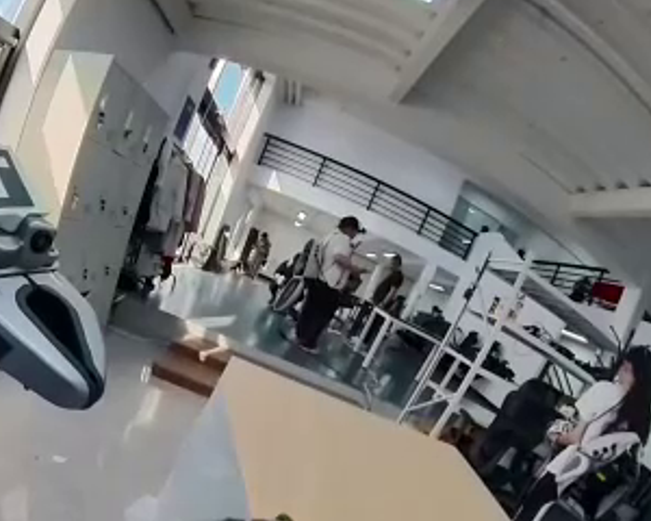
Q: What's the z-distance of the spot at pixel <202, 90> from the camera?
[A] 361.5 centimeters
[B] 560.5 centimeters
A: [A] 361.5 centimeters
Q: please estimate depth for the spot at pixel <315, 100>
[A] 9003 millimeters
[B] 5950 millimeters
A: [B] 5950 millimeters
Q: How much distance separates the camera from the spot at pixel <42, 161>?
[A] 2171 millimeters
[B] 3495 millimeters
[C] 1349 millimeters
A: [C] 1349 millimeters
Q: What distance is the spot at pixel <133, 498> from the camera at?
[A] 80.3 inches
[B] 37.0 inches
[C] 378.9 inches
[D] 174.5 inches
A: [B] 37.0 inches
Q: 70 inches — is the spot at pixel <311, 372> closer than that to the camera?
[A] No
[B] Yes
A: [A] No
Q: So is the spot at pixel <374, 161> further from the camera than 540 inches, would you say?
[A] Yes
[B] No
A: [B] No
